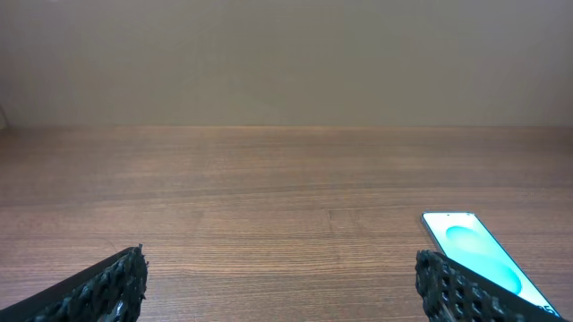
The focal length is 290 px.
Q1. Does aligning the hand with the phone involve moving right? True or false?
A1. true

Q2. Along the approach axis only, how far from the fingertips to the phone in cm?
A2. 18.9 cm

